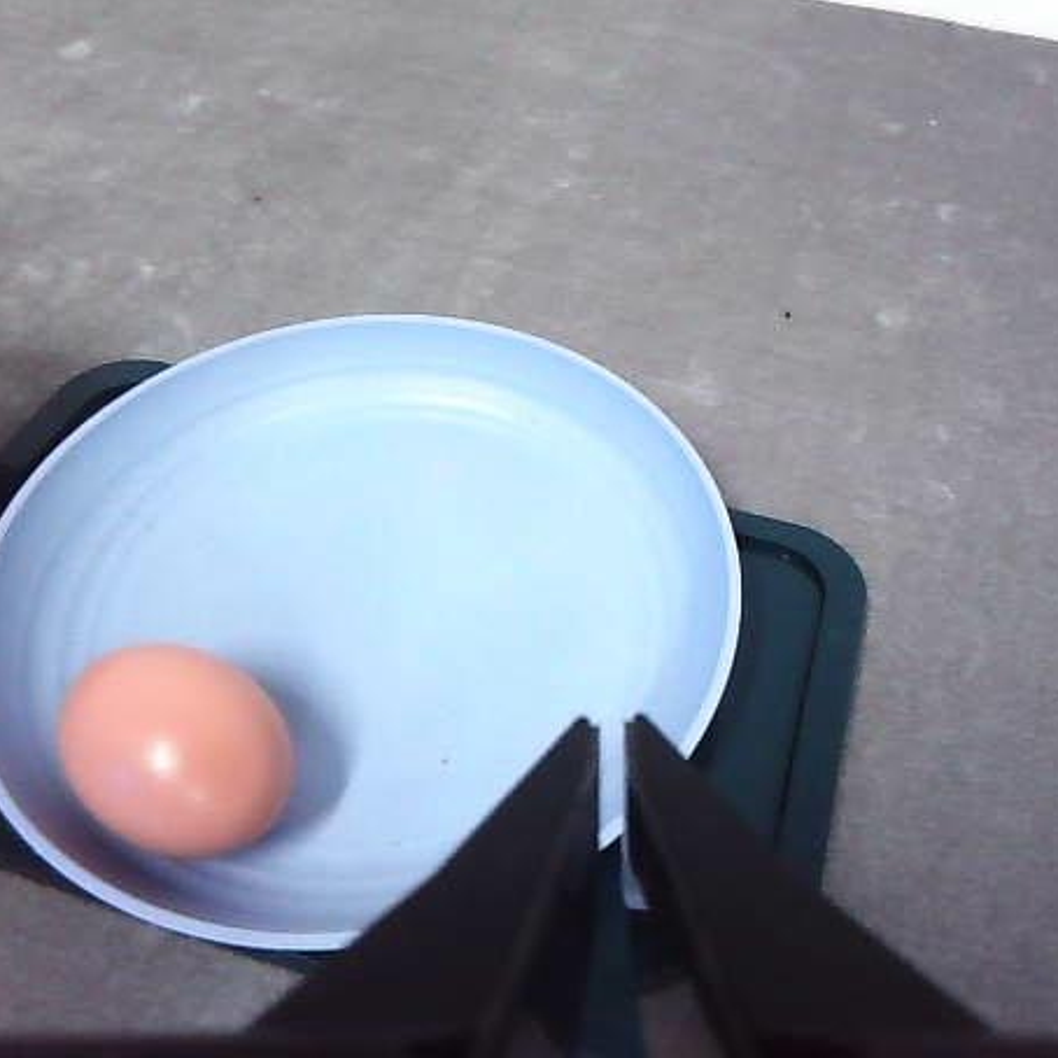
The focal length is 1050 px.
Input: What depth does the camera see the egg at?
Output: 9.0 inches.
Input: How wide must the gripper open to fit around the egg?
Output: 2.1 inches.
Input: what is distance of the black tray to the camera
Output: 11.0 inches.
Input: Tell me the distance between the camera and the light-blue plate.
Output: 12.5 inches.
